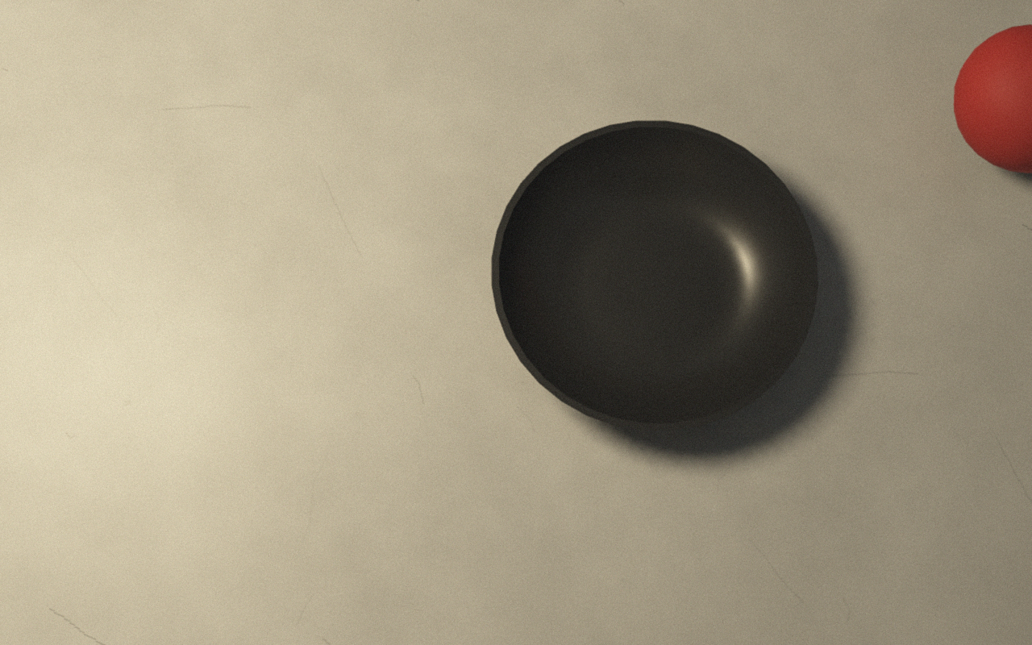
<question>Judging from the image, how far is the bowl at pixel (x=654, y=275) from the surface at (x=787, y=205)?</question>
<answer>0.061 metres.</answer>
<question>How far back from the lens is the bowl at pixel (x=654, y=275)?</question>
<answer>0.694 metres.</answer>
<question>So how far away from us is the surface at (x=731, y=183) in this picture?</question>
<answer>0.694 metres.</answer>
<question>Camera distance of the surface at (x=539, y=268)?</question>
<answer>0.690 metres.</answer>
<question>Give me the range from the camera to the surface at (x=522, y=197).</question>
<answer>0.681 metres.</answer>
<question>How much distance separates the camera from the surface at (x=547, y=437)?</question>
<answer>0.679 metres.</answer>
